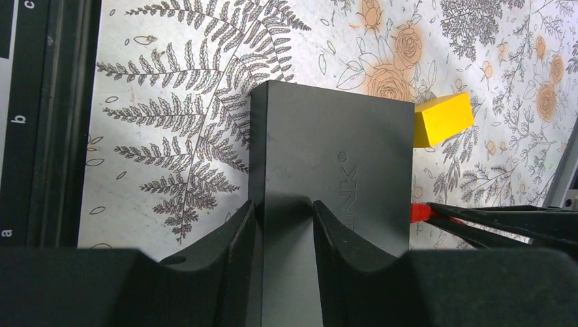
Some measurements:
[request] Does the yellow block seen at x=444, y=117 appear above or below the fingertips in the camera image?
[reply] The yellow block seen at x=444, y=117 appears above the fingertips in the camera image.
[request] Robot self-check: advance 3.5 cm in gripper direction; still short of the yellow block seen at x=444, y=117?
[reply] yes
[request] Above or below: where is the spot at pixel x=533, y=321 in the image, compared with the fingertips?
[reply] In the image, the spot at pixel x=533, y=321 is below the fingertips.
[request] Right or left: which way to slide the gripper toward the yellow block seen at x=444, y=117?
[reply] Right, no doubt.
